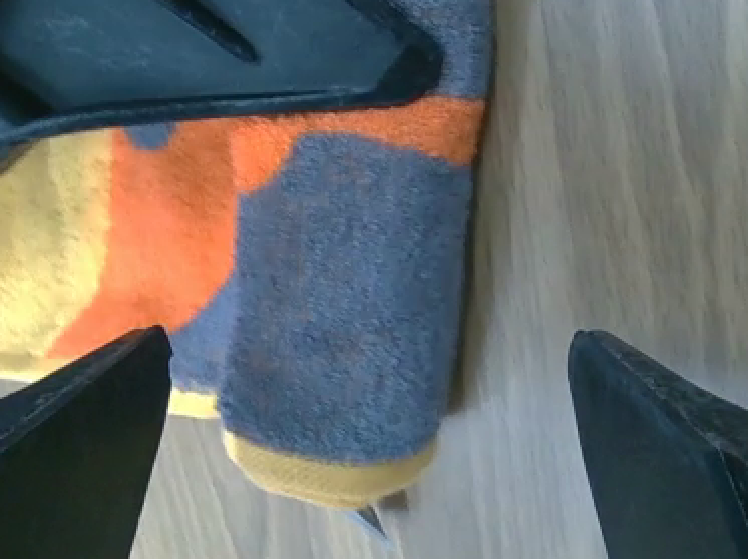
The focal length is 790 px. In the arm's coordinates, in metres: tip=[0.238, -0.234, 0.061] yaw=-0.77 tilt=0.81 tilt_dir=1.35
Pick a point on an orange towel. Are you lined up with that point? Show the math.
Orange towel: at (335, 225)
Where the gripper would land if lowered vertically: (432, 306)
Offset right in the image ~ -0.020 m
Offset up in the image ~ 0.018 m
Image right, in the arm's axes = (cos(yaw), sin(yaw)) = (cos(-0.77), sin(-0.77)) = (0.718, -0.696)
Image up, in the arm's axes = (-sin(yaw), cos(yaw)) = (0.696, 0.718)
Move = offset right * image right + offset up * image up = -0.020 * (0.718, -0.696) + 0.018 * (0.696, 0.718) = (-0.002, 0.027) m
Goal = tip + move = (0.238, -0.234) + (-0.002, 0.027) = (0.236, -0.207) m
Length of the move = sqrt((-0.002)**2 + 0.027**2) = 0.027 m
Lined up (within 0.02 m)? 0.027 >= 0.02, so no
